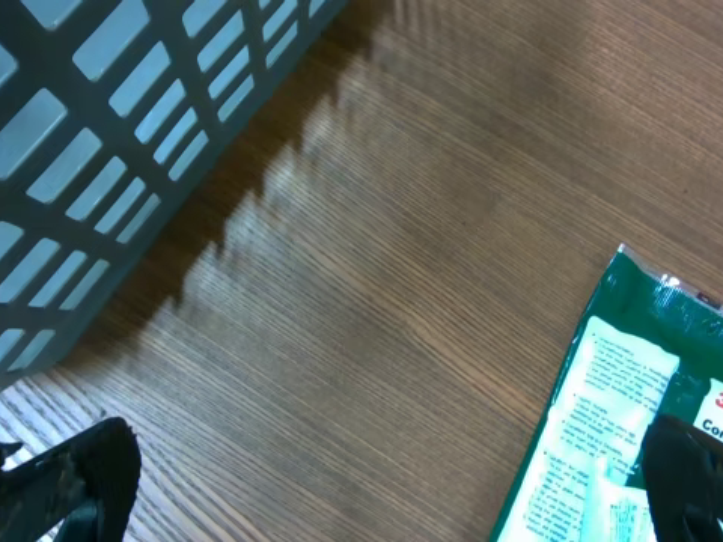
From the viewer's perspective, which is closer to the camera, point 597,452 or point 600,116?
point 597,452

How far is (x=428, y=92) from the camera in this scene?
29.9 centimetres

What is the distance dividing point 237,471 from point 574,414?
0.579 feet

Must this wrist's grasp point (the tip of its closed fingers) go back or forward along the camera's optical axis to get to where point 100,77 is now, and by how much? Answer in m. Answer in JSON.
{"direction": "forward", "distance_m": 0.058}

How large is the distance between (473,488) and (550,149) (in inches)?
7.90

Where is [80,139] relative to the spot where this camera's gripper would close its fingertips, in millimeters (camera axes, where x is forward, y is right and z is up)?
(68, -96, 76)

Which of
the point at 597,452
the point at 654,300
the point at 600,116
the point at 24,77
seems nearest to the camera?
the point at 24,77

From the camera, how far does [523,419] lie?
25.8cm

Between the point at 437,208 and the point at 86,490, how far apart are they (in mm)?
234

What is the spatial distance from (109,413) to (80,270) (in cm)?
9.1

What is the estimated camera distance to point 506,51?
306 mm

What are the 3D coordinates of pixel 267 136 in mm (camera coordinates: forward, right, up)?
(293, -55, 79)

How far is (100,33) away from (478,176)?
0.670 feet

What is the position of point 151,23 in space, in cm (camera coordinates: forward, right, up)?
(15.9, -6.6, 7.9)

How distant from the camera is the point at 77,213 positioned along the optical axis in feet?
0.602

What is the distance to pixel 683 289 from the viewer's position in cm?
26.7

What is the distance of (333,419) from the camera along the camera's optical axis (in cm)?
25.9

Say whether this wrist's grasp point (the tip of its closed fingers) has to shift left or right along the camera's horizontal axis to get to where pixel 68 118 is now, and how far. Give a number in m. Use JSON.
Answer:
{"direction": "left", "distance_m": 0.093}

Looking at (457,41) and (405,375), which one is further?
(457,41)

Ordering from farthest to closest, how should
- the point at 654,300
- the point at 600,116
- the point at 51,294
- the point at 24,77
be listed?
1. the point at 600,116
2. the point at 654,300
3. the point at 51,294
4. the point at 24,77

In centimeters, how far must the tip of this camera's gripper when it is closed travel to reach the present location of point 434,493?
17.9

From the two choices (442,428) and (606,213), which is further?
(606,213)

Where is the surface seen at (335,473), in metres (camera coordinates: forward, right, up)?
(0.254, -0.013, -0.105)

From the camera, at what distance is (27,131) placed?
14.2cm

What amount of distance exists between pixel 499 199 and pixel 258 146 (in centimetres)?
14.5

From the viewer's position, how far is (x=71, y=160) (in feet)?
0.538

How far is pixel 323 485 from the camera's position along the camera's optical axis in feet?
0.828
